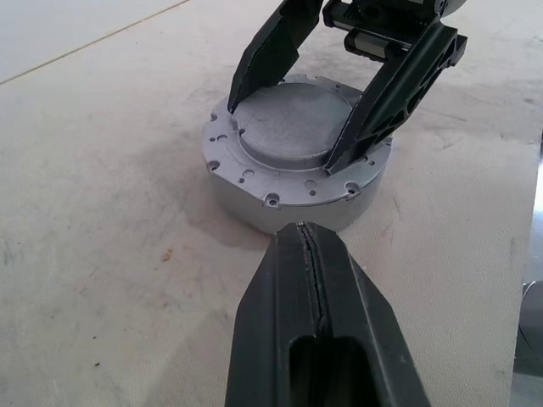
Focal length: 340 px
excess range of the point at (457, 198) relative to the point at (426, 26): 0.03 meters
relative depth the point at (14, 178) wrt the motor housing seen at (288, 202): 0.06 meters
distance camera to the point at (422, 180): 0.19 meters
estimated depth of the point at (400, 51): 0.15 meters
real distance the point at (14, 178) to the motor housing seen at (288, 202): 0.17 meters
the point at (166, 169) z distance from camera: 0.20 meters
dist the point at (426, 26) to the point at (166, 169): 0.15 meters
lens-to-point at (276, 34) distance: 0.17 meters
